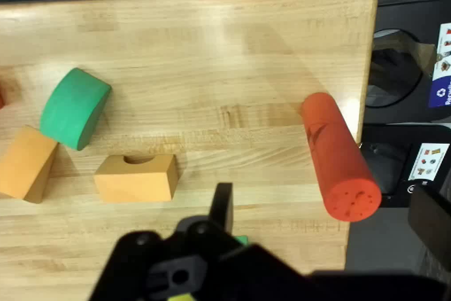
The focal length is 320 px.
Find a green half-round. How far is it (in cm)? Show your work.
Pixel: (70, 108)
Edges: (58, 142), (91, 75)
Size in pixels = √((91 - 58)² + (142 - 75)²) = 75 px
Real size ≈ 7.1 cm
Depth = focal length × real size / size in pixels = 320 × 7.1 / 75 = 30.3 cm
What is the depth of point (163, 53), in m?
0.310
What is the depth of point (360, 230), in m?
1.760
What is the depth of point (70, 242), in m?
0.436
